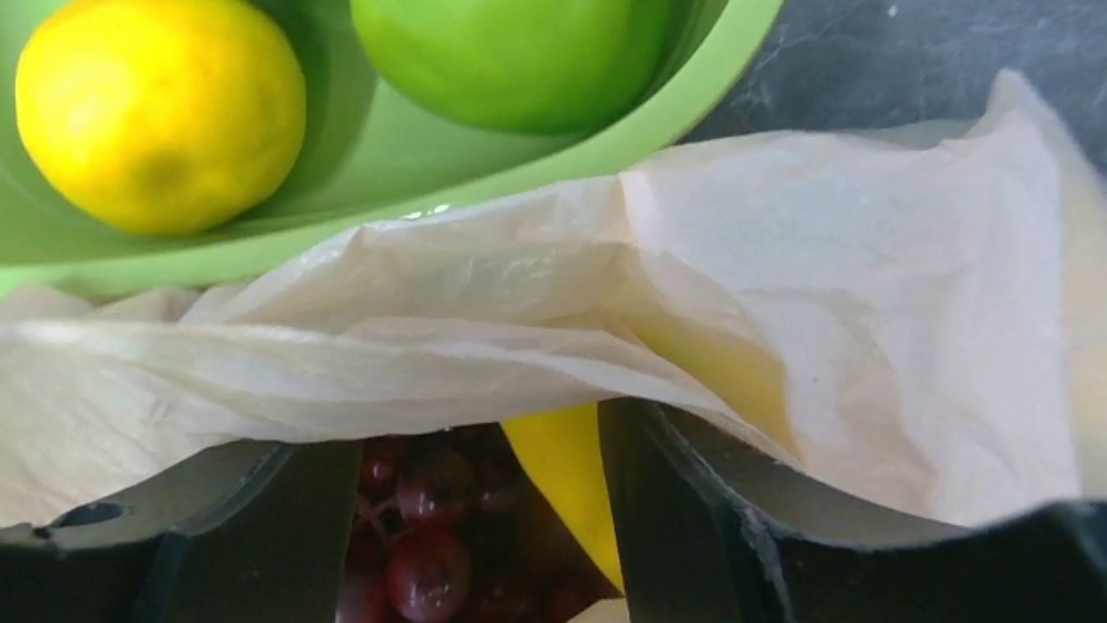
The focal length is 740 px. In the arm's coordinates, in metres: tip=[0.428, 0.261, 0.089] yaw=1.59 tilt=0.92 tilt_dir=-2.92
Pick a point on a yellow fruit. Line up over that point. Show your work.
Yellow fruit: at (161, 77)
Spot straight below the gripper: (481, 375)
Offset right in the picture ≈ -0.085 m
Offset up in the picture ≈ 0.070 m
Picture right, in the arm's axes = (cos(yaw), sin(yaw)) = (cos(1.59), sin(1.59)) = (-0.019, 1.000)
Picture up, in the arm's axes = (-sin(yaw), cos(yaw)) = (-1.000, -0.019)
Move = offset right × picture right + offset up × picture up = -0.085 × (-0.019, 1.000) + 0.070 × (-1.000, -0.019) = (-0.068, -0.086) m
New position = tip + move = (0.428, 0.261) + (-0.068, -0.086) = (0.360, 0.175) m
Distance to move = √((-0.068)² + (-0.086)²) = 0.110 m
Lined up already (within 0.02 m)? 0.110 ≥ 0.02, so no
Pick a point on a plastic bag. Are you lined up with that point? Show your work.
Plastic bag: at (916, 314)
Spot straight below the gripper: (481, 375)
Offset right in the picture ≈ 0.085 m
Offset up in the picture ≈ 0.012 m
Picture right, in the arm's axes = (cos(yaw), sin(yaw)) = (cos(1.59), sin(1.59)) = (-0.019, 1.000)
Picture up, in the arm's axes = (-sin(yaw), cos(yaw)) = (-1.000, -0.019)
Move = offset right × picture right + offset up × picture up = 0.085 × (-0.019, 1.000) + 0.012 × (-1.000, -0.019) = (-0.014, 0.085) m
New position = tip + move = (0.428, 0.261) + (-0.014, 0.085) = (0.414, 0.346) m
Distance to move = √((-0.014)² + 0.085²) = 0.086 m
Lined up (within 0.02 m)? 0.086 ≥ 0.02, so no
